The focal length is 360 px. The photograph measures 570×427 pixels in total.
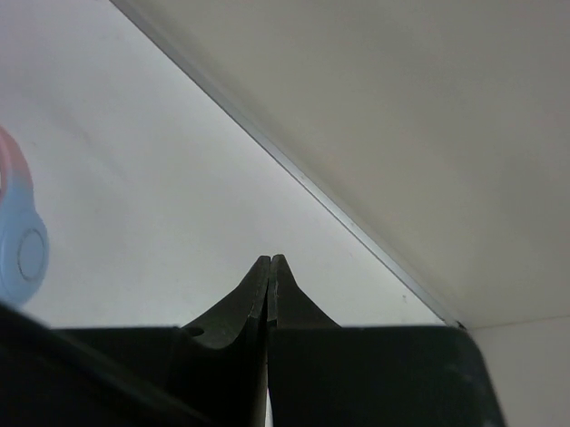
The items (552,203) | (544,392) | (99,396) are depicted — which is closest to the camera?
(99,396)

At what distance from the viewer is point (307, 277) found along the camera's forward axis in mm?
583

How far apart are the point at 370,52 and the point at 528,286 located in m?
0.442

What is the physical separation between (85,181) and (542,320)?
0.752 metres

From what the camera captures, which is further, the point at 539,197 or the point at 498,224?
the point at 498,224

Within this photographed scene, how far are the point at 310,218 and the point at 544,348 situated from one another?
1.415 ft

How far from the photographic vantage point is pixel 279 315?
0.278 feet

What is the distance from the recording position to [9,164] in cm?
22.0

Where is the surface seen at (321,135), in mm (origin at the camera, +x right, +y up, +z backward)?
(63, 133, -614)

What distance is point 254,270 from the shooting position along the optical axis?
12.2 cm

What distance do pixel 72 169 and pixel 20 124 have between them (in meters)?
0.089

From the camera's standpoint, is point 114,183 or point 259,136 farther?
point 259,136

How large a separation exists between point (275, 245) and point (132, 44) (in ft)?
1.369

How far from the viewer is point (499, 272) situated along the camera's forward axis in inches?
22.99

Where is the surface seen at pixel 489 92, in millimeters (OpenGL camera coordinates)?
(244, 144, -424)

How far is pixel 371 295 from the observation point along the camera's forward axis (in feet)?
2.052

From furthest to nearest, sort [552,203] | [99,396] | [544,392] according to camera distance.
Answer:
[544,392] > [552,203] > [99,396]

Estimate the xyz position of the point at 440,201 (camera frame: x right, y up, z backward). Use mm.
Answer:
(244, 18, -560)

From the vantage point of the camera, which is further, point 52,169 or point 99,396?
point 52,169

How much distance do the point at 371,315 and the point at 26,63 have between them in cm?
65.9

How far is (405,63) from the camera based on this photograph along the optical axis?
1.503 ft

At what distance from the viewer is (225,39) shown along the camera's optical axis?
59.6 centimetres

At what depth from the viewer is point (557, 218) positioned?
47.4 cm
